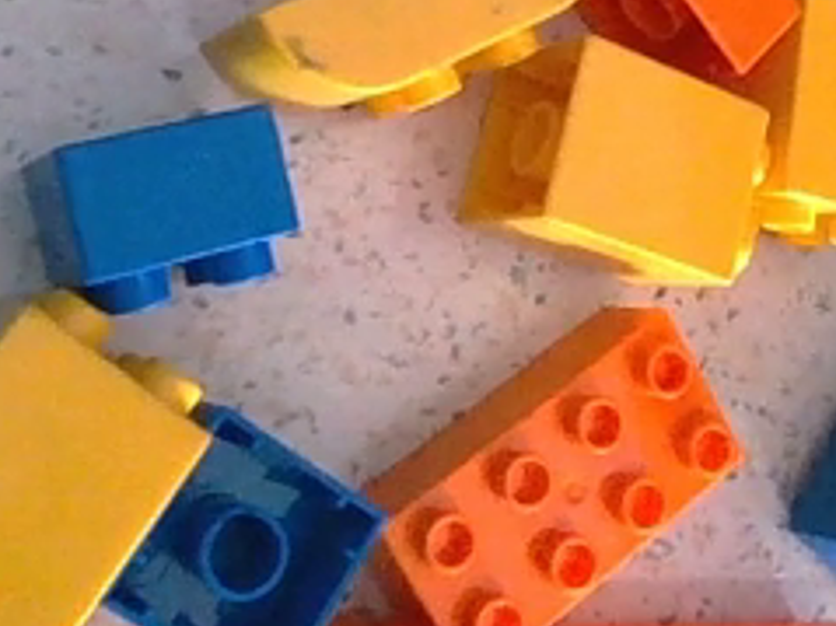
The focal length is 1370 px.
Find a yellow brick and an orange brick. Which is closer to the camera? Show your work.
Yellow brick: pixel (8, 512), depth ≈ 17.4 cm
Orange brick: pixel (522, 508), depth ≈ 21.6 cm
Compare the depths: 17.4 < 21.6
Closer: yellow brick
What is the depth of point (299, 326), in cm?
22.7
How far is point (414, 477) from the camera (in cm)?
22.2
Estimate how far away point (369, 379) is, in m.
0.231
